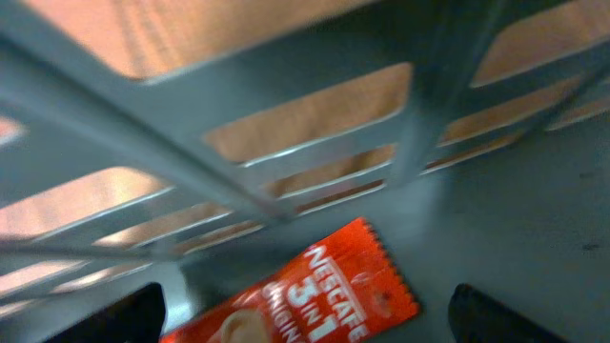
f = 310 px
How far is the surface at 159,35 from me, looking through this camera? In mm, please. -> 150 millimeters
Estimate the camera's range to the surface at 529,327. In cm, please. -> 5.9 centimeters
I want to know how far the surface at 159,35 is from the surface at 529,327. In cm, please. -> 17.5 centimeters
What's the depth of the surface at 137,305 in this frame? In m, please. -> 0.071 meters
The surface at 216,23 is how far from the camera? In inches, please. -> 5.8 inches
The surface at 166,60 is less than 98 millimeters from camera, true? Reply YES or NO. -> NO
